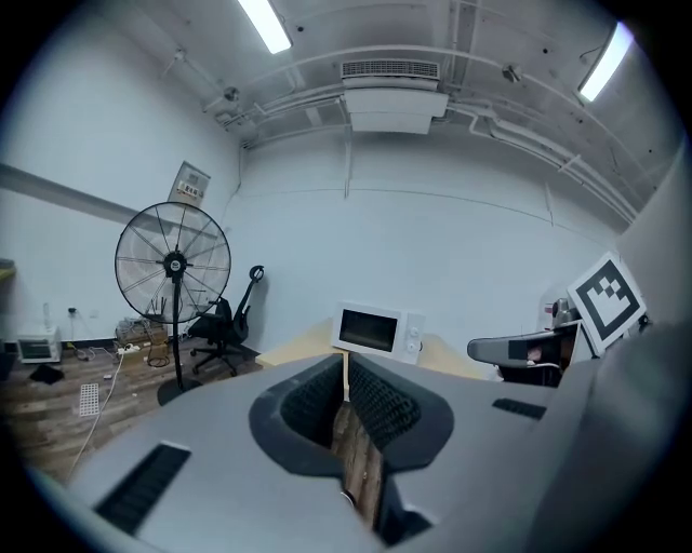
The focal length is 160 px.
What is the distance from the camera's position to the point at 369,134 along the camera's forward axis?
71.58 inches

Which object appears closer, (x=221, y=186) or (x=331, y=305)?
(x=331, y=305)

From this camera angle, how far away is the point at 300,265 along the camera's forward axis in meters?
1.839

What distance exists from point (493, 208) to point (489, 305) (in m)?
1.102

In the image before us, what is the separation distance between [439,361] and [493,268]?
1.343m

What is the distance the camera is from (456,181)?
1.571m

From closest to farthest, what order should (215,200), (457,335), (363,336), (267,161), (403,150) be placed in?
1. (363,336)
2. (457,335)
3. (403,150)
4. (215,200)
5. (267,161)

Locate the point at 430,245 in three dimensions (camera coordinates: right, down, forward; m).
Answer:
(0.868, -0.287, 1.578)

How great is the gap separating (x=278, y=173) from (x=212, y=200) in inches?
40.86

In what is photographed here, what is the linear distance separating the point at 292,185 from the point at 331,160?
60.7 centimetres

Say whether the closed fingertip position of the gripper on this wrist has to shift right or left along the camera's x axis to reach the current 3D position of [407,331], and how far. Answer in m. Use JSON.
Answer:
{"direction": "right", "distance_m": 0.285}

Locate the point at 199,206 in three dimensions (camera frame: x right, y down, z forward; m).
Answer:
(-1.978, -0.899, 1.685)

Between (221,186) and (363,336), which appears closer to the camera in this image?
(363,336)

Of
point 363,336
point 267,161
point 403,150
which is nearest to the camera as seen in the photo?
point 363,336

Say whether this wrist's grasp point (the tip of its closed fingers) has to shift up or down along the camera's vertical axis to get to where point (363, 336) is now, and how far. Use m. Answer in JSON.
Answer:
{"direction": "down", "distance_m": 0.270}

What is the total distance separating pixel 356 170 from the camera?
1824 mm

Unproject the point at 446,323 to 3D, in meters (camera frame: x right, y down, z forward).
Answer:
(0.986, 0.498, 1.454)

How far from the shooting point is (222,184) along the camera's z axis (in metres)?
1.937

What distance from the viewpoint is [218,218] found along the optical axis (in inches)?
79.91

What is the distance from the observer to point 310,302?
5.822 ft

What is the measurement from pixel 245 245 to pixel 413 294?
7.071 ft

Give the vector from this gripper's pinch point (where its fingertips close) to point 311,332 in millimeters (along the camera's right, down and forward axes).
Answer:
(-230, 323, 898)

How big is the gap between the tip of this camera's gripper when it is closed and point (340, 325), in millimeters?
779

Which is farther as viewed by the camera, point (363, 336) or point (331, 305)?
point (331, 305)

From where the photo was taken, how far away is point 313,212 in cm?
187.4

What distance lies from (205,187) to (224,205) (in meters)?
0.407

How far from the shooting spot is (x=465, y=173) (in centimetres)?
155.1
